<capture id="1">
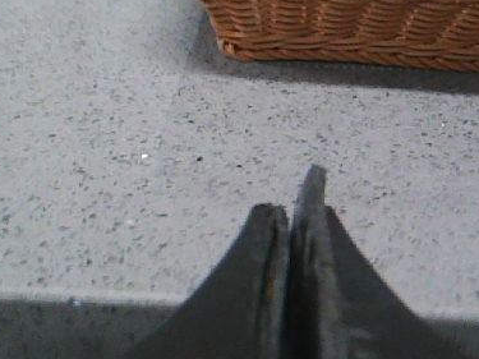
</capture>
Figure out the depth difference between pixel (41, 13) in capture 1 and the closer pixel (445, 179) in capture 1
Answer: Approximately 116 mm.
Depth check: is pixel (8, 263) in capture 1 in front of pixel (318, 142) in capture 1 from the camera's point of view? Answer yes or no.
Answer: Yes.
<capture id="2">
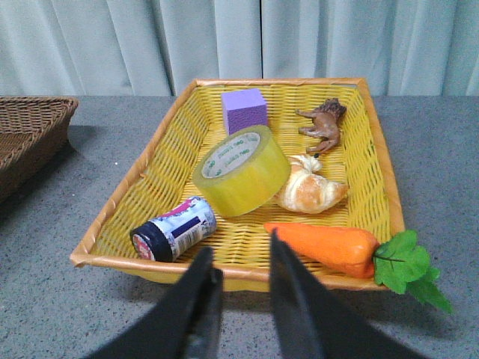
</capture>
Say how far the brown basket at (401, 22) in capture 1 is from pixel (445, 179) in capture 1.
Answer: Approximately 84 mm.
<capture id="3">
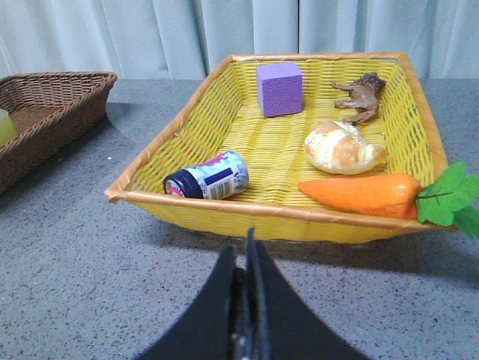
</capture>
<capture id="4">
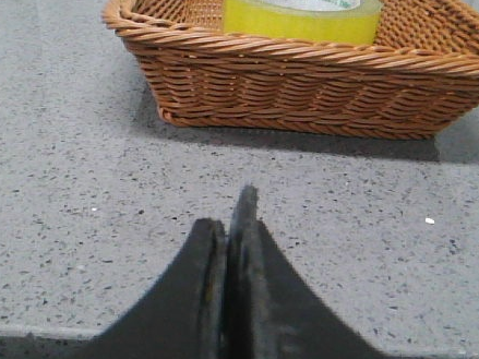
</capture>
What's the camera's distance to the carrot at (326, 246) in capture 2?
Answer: Its depth is about 330 mm.
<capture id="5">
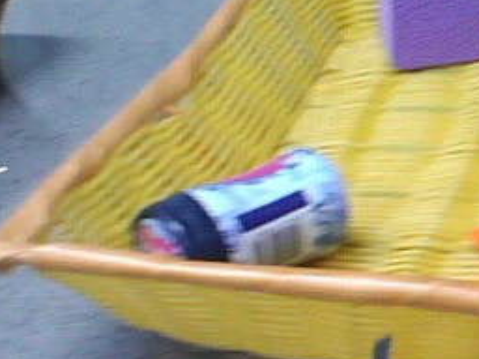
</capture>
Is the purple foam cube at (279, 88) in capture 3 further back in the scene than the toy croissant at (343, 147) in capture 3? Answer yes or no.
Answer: Yes.
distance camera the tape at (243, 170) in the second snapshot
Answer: 392 mm, roughly.
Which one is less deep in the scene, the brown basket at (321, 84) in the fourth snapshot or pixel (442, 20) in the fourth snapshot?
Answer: It looks like the brown basket at (321, 84) in the fourth snapshot is nearer.
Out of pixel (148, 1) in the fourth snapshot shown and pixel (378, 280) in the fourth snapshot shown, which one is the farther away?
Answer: Pixel (148, 1) in the fourth snapshot shown is further away.
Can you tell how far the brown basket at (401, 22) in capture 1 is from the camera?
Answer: That's 279 mm.
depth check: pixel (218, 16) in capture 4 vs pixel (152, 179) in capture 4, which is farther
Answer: Pixel (218, 16) in capture 4 is deeper.
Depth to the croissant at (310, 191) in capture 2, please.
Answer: It's roughly 414 mm from the lens.
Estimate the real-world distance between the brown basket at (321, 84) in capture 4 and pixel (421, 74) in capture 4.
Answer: I'd say 51 mm.
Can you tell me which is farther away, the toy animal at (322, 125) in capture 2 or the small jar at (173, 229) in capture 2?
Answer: The toy animal, it's more distant.
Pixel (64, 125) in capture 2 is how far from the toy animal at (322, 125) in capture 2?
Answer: roughly 409 mm
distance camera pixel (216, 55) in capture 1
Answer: It's about 318 mm away.
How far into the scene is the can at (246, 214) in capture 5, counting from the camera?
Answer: That's 365 mm.
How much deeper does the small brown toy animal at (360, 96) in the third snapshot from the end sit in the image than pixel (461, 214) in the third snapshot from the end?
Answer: It's 262 mm deeper.
